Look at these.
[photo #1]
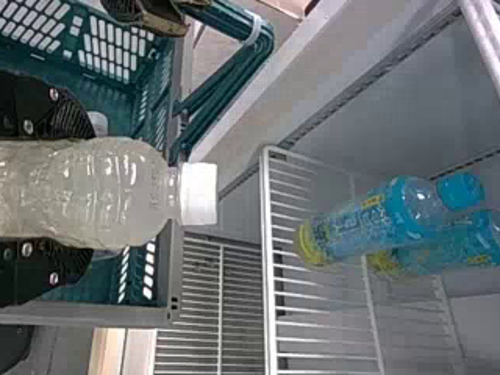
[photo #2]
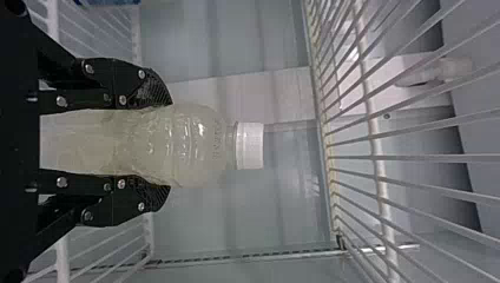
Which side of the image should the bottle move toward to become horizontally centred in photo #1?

left

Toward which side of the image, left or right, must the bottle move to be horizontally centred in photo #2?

right

